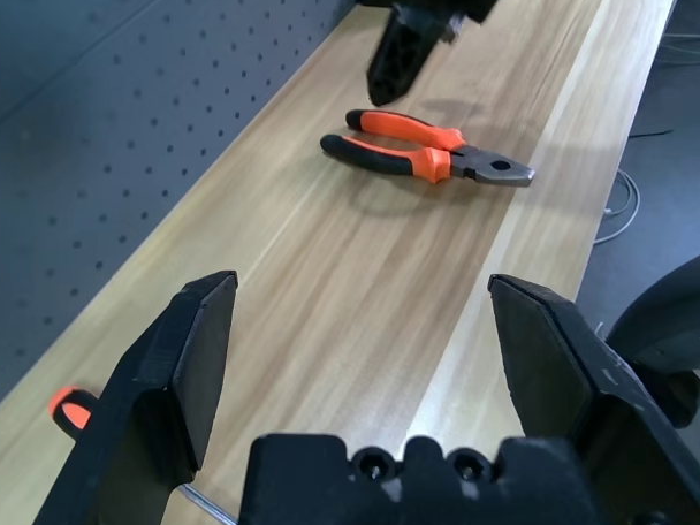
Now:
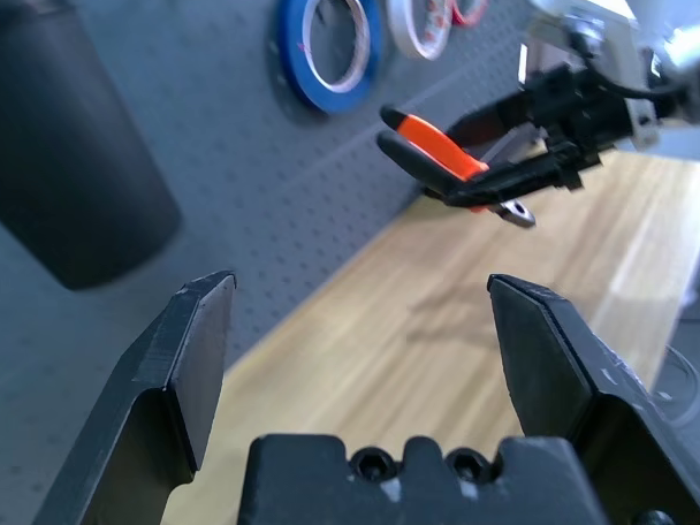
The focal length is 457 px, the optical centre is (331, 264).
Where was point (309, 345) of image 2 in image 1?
[249, 182]
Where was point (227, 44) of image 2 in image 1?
out of view
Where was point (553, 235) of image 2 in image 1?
[507, 22]
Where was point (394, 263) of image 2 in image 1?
[333, 81]
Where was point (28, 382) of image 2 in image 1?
out of view
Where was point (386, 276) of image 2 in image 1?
[325, 97]
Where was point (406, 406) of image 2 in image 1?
[366, 223]
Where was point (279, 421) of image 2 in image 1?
[227, 263]
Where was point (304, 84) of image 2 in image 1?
out of view
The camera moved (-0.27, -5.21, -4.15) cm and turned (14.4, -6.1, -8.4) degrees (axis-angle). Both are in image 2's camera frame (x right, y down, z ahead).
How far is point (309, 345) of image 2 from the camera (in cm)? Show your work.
Match in image 1: (249, 182)
Lens distortion: small
Corrected for the turn = (249, 182) rotated by (-14.4, 6.1, 8.4) degrees = (304, 291)
Parallax in y = 291 − 345 = -54 px
Pixels from centre = 291 − 264 = 27 px
Depth = (focal length × move down − pixels from centre × move ahead) / parallax = (457 × (-5.21) − 27 × (-4.15)) / (-54) = (-2380.97 − (-112.05)) / (-54) = -2268.92 / (-54) = 42.0 cm
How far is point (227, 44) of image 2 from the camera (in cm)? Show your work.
Match in image 1: out of view, so can't triangulate
Depth by eye ≈ 30.8 cm
